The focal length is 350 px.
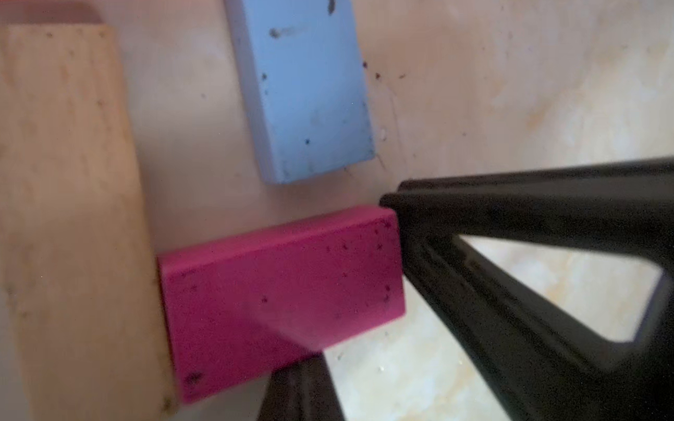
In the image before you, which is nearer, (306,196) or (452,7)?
(306,196)

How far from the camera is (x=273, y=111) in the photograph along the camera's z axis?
7.7 cm

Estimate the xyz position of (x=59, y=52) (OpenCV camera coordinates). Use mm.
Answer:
(-50, -27, 55)

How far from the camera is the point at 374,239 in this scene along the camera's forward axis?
0.09 metres

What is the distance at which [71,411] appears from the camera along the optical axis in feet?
0.21

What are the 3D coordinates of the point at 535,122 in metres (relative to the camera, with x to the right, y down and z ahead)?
(0.078, -0.034, 0.148)

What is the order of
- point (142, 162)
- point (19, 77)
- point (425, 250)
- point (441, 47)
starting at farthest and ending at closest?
1. point (441, 47)
2. point (425, 250)
3. point (142, 162)
4. point (19, 77)

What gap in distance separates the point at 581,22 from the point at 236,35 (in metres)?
0.16

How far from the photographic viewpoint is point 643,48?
185 millimetres

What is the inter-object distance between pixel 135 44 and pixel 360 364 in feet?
0.34

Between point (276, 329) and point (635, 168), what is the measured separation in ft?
0.25

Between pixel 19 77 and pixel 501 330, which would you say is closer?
pixel 19 77

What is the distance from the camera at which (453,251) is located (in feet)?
0.32

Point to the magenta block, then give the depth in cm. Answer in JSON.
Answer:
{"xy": [279, 297], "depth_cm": 8.2}

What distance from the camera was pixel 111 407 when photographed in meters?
0.07

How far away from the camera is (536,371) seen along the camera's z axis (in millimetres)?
81

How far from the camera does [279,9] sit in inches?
2.94

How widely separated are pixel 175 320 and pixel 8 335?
3.5 centimetres
